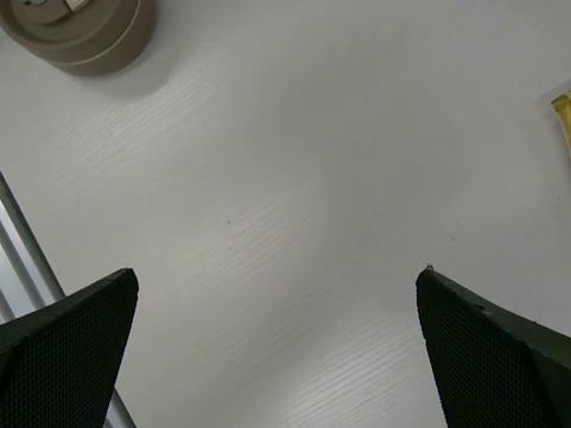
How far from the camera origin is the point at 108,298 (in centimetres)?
12.7

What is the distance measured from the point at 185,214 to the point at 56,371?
0.304 m

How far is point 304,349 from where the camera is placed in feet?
1.240

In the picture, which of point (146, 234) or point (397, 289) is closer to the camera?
point (397, 289)

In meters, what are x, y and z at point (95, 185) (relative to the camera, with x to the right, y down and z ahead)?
(-0.167, -0.025, 0.408)

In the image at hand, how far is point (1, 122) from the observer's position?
42.2 cm

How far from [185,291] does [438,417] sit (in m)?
0.228

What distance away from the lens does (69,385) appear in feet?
0.340

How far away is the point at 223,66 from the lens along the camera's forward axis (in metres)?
0.405

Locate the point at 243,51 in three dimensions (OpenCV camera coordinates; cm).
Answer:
(-3.6, -14.1, 40.4)

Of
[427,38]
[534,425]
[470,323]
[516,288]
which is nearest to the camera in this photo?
[534,425]

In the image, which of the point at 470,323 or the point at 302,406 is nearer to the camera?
the point at 470,323

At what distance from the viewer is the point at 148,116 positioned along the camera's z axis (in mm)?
408

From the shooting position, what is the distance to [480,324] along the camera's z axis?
103mm

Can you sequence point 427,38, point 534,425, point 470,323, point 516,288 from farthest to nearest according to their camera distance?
point 427,38 > point 516,288 > point 470,323 > point 534,425

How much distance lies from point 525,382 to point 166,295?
0.343m

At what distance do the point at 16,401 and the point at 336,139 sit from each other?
33.4cm

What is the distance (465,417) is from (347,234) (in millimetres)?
273

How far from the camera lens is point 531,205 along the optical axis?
36.9cm

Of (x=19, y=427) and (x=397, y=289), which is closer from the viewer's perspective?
(x=19, y=427)

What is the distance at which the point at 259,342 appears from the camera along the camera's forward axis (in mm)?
382

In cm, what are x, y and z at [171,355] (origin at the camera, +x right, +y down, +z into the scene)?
(-9.6, 11.8, 38.9)

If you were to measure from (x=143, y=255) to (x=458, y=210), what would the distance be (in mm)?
266
